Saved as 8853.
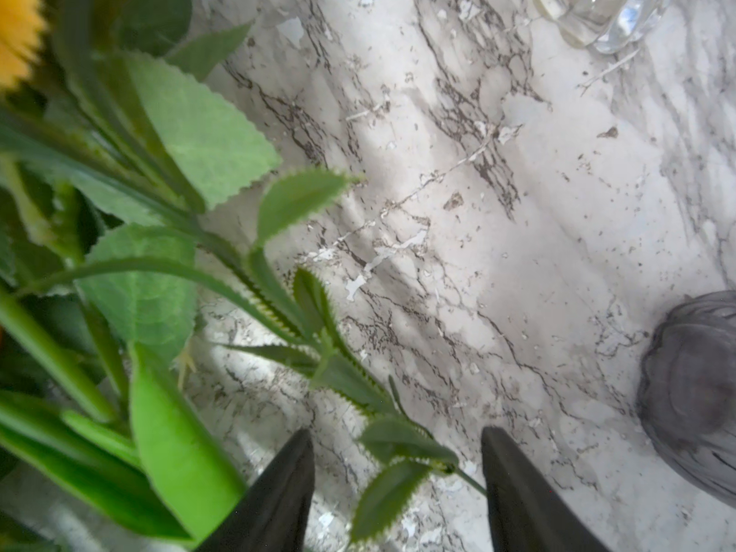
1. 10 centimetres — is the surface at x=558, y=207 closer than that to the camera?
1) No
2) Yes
1) No
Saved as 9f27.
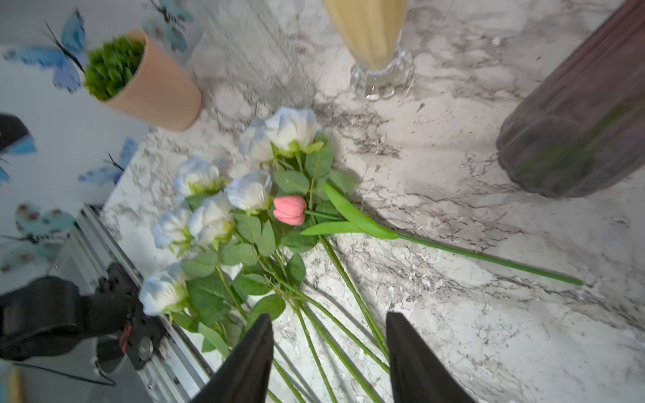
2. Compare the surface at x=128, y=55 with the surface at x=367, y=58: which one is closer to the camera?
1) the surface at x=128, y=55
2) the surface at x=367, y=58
2) the surface at x=367, y=58
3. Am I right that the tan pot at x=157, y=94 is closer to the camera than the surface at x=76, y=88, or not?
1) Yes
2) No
1) Yes
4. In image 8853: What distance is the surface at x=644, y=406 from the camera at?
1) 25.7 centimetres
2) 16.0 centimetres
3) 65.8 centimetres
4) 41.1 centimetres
2) 16.0 centimetres
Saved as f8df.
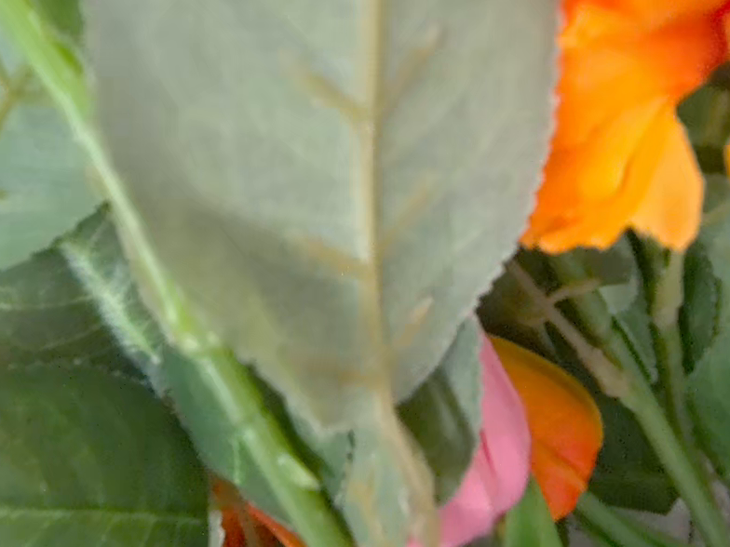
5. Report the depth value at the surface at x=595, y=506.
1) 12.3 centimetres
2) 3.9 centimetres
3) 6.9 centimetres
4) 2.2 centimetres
1) 12.3 centimetres
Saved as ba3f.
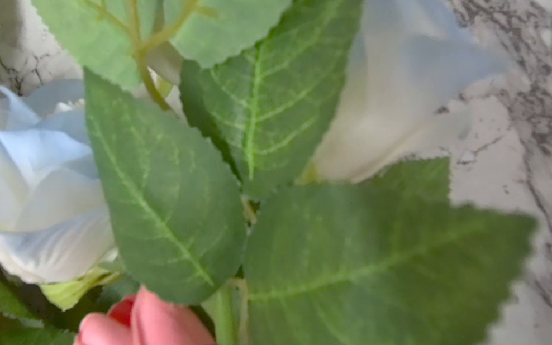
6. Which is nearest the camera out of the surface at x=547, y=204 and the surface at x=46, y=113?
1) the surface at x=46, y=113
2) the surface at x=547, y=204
1) the surface at x=46, y=113
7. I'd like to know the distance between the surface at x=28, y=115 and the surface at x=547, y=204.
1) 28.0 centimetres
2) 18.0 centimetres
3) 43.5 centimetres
2) 18.0 centimetres
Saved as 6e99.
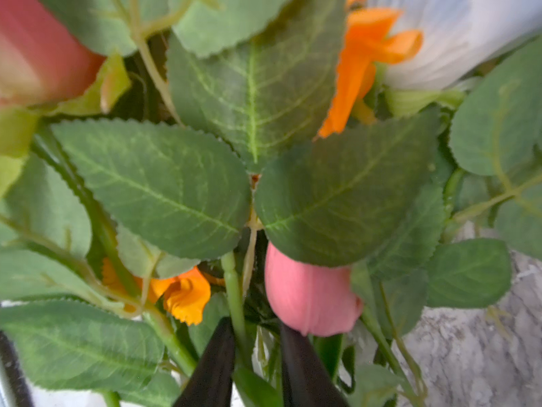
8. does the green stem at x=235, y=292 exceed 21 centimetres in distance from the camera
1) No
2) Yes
1) No
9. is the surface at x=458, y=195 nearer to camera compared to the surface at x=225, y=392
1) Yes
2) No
2) No
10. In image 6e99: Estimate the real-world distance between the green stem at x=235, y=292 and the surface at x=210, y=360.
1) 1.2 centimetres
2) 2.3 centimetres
2) 2.3 centimetres
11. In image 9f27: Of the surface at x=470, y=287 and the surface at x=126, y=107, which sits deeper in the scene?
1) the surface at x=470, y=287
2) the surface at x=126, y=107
2) the surface at x=126, y=107
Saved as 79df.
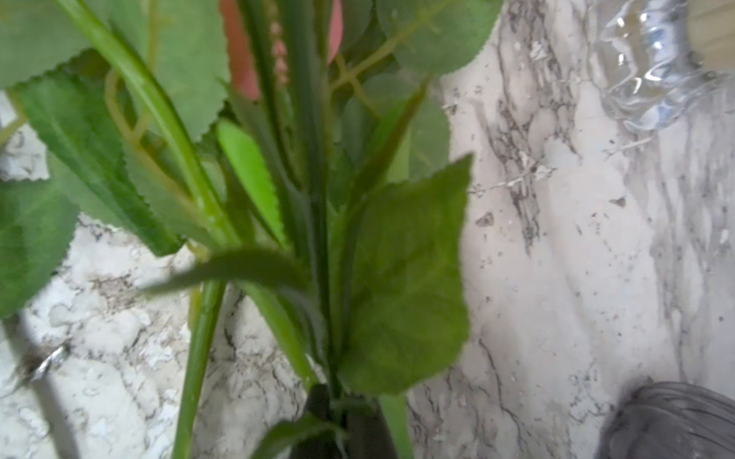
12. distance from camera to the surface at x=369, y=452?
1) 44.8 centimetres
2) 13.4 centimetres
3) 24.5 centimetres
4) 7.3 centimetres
4) 7.3 centimetres
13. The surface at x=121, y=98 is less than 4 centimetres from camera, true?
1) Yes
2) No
2) No
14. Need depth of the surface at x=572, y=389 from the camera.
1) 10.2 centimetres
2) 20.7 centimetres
2) 20.7 centimetres
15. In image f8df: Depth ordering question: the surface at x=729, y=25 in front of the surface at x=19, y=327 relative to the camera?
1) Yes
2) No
1) Yes
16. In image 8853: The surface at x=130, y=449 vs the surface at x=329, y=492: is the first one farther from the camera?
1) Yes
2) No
2) No
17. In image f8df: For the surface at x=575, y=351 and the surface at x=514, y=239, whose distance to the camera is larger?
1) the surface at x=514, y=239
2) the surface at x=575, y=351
2) the surface at x=575, y=351
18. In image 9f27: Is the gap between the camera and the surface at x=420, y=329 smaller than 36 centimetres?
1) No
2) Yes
2) Yes
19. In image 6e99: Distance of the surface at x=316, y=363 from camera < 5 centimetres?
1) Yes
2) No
2) No
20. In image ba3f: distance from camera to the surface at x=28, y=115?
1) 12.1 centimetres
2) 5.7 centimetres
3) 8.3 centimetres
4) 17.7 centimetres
3) 8.3 centimetres
